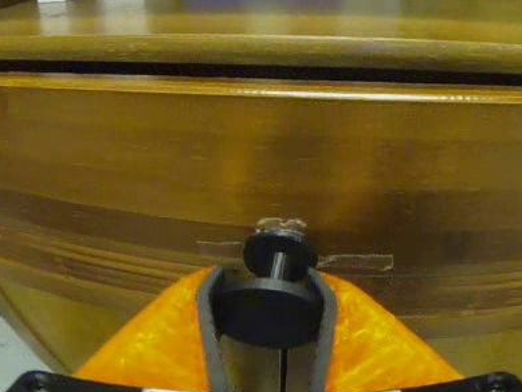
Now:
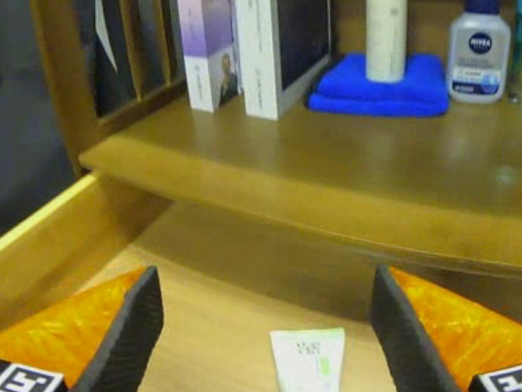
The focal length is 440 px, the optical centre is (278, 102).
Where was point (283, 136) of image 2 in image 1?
[150, 7]
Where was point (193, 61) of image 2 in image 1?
out of view
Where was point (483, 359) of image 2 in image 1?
on the gripper
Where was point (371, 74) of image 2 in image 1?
out of view
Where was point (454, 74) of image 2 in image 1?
out of view
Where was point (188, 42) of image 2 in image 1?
out of view
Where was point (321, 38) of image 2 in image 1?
out of view
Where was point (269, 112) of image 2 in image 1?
out of view
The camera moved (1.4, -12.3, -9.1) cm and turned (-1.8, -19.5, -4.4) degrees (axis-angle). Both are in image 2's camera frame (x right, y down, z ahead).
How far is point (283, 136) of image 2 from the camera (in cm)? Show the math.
Same point in image 1: (150, 7)
Lens distortion: too large to triangulate
Depth by eye ≈ 38.7 cm
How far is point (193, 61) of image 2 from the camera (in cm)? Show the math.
Same point in image 1: out of view, so can't triangulate
Depth by eye ≈ 43.4 cm
